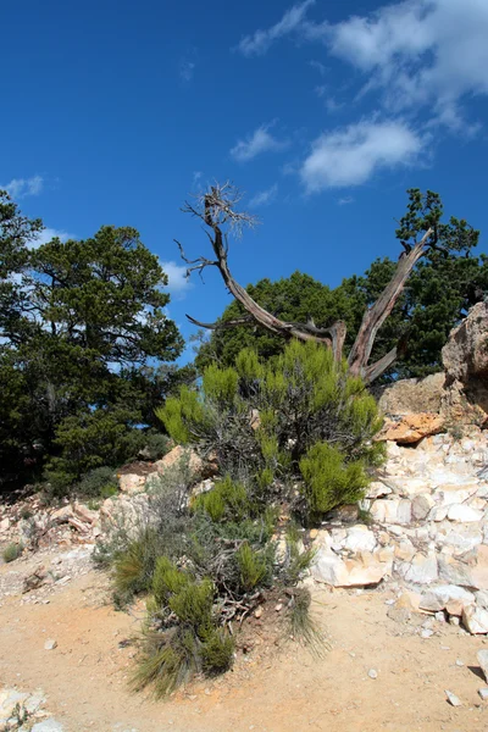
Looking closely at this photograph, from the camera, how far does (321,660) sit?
507cm

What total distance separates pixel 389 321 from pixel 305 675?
1101cm

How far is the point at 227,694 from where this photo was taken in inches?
191

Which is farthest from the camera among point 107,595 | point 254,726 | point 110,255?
point 110,255

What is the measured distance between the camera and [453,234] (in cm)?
1477

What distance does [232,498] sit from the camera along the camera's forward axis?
7.00 metres

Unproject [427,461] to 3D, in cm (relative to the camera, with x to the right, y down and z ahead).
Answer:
(296, 154, 867)

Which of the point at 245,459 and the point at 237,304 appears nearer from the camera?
the point at 245,459

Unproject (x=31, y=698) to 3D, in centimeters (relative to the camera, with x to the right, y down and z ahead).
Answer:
(-207, 323, 523)

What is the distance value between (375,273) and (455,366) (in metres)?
6.31

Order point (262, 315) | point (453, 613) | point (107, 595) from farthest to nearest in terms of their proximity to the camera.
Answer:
point (262, 315)
point (107, 595)
point (453, 613)

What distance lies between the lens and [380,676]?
15.6 feet

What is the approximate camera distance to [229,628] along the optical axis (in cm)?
546

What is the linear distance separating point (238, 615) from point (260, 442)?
2942 mm

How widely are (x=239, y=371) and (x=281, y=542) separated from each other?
3.29 m

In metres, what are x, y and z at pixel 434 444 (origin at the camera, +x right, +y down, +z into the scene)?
(3.25, 1.34, 9.15)

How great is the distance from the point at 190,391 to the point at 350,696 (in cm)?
553

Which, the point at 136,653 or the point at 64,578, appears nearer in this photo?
the point at 136,653

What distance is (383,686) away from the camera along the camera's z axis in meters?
4.62

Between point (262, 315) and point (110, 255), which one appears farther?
point (110, 255)

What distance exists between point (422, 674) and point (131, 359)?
13.0 meters

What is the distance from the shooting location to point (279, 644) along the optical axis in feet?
17.5

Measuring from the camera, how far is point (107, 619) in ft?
22.2
